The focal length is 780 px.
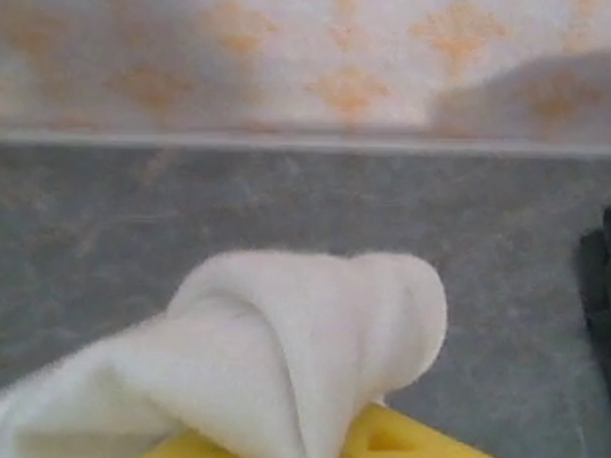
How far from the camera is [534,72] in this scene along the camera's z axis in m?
0.50

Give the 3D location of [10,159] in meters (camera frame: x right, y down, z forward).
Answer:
(-0.217, -0.052, 0.572)

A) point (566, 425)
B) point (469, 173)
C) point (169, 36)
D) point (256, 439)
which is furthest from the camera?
point (469, 173)

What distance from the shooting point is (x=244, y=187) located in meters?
0.55

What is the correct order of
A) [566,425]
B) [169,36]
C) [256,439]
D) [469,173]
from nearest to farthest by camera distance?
1. [256,439]
2. [566,425]
3. [169,36]
4. [469,173]

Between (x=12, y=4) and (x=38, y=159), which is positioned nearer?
(x=12, y=4)

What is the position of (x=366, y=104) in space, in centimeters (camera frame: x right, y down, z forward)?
(4.3, -8.9, 54.4)

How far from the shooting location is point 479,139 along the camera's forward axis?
0.55m

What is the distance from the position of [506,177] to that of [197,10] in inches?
9.41

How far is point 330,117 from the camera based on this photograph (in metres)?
0.56

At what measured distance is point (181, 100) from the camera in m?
0.56

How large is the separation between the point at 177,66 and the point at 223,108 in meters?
0.05

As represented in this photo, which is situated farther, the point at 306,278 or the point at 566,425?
the point at 566,425

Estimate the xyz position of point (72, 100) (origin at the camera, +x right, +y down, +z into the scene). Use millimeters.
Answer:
(-172, -96, 568)

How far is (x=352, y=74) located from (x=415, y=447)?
0.45 metres

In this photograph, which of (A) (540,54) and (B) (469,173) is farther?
(B) (469,173)

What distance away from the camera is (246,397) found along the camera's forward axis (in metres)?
0.08

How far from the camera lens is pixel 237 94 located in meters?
0.54

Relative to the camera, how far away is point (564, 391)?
1.535ft

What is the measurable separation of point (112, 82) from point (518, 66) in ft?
0.92

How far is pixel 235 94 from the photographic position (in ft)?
1.78

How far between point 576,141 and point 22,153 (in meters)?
0.40

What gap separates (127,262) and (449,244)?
0.705ft
